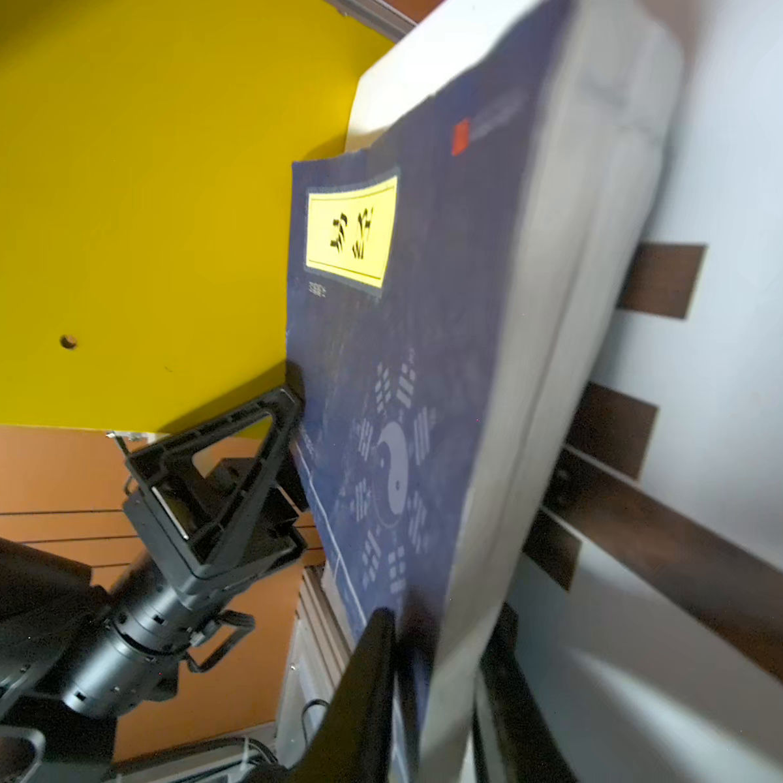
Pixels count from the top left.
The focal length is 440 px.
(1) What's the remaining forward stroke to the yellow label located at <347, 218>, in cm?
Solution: 9.1 centimeters
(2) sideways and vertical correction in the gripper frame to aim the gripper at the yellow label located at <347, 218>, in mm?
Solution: 25 millimeters left; 66 millimeters up
